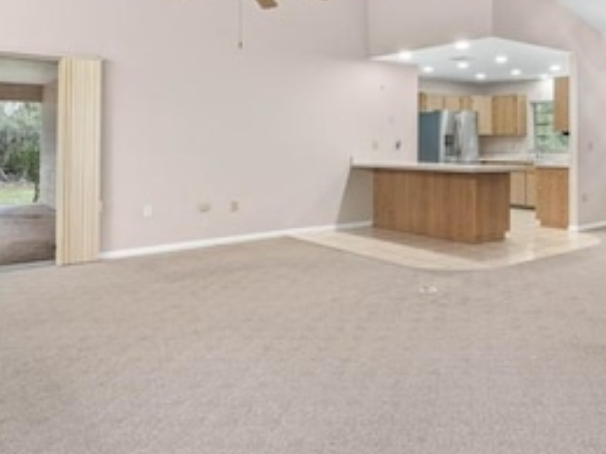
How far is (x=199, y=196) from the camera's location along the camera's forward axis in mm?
7617

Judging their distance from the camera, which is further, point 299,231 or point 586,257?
point 299,231

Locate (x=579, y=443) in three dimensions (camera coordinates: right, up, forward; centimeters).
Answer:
(112, -88, 245)

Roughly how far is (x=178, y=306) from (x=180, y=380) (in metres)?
1.57

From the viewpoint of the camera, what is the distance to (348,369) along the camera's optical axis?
3530 mm

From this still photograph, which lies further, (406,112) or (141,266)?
(406,112)

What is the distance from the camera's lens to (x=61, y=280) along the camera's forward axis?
629 cm

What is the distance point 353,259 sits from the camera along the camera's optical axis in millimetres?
6490

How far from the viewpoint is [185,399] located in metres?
3.35

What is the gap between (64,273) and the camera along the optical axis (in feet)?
21.6

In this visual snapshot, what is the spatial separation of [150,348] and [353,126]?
511 cm

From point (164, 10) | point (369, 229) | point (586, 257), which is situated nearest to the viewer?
point (586, 257)

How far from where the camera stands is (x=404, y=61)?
8.59m

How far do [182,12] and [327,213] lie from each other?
3059 millimetres

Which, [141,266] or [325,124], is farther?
[325,124]

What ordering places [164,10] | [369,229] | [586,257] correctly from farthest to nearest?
[369,229] > [164,10] > [586,257]

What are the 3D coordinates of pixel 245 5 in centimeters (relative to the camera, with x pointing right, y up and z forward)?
(-64, 265, 746)

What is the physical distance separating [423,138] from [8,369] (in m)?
7.19

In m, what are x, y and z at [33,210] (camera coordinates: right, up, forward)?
(-3.46, 0.34, 9.76)

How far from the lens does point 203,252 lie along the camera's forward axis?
730 centimetres

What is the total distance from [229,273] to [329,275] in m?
0.94

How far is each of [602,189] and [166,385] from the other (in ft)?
21.7

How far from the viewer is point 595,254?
6096mm
